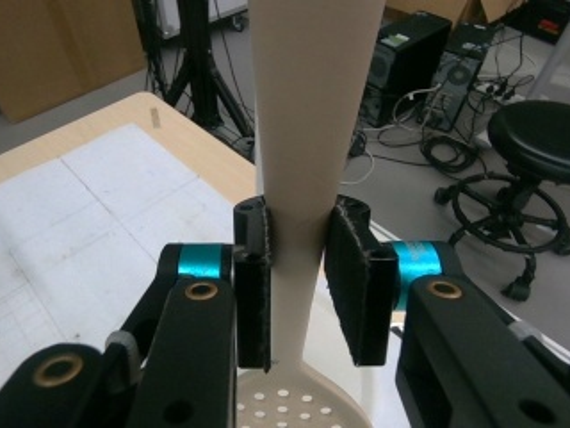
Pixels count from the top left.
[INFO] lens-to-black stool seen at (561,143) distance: 1.0 meters
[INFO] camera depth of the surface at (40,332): 0.4 meters
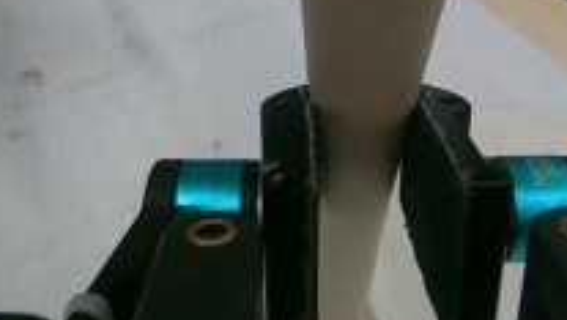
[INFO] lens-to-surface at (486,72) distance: 0.4 meters
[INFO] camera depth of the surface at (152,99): 0.4 meters
